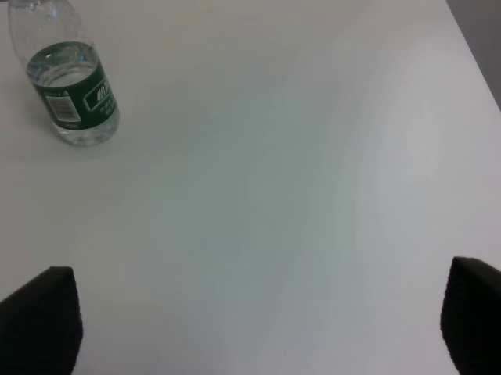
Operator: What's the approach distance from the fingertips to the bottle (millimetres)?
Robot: 284 millimeters
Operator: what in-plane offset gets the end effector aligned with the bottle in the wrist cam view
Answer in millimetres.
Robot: Left by 153 millimeters and up by 31 millimeters
